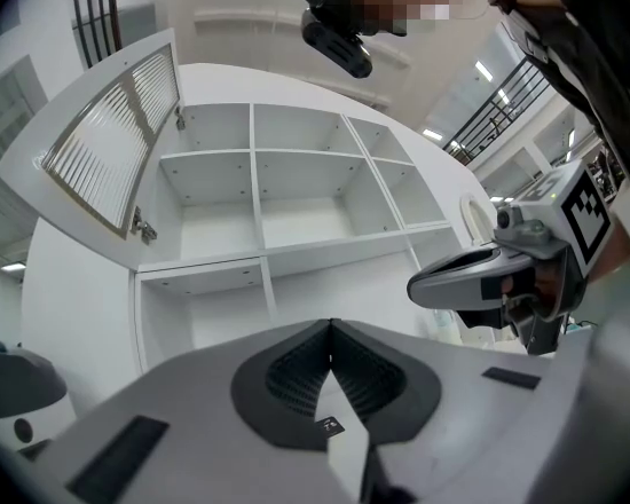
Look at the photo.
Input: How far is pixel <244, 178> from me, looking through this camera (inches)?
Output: Close to 20.8 inches.
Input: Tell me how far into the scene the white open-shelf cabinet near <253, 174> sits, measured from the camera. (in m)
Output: The white open-shelf cabinet near <253, 174> sits about 0.401 meters away.
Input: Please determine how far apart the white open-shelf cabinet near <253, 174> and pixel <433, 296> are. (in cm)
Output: roughly 44.2 centimeters
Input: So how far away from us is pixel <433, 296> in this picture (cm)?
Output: About 13.1 centimeters.
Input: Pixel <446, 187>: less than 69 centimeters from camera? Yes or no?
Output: no
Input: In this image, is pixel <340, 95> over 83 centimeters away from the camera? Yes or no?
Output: yes
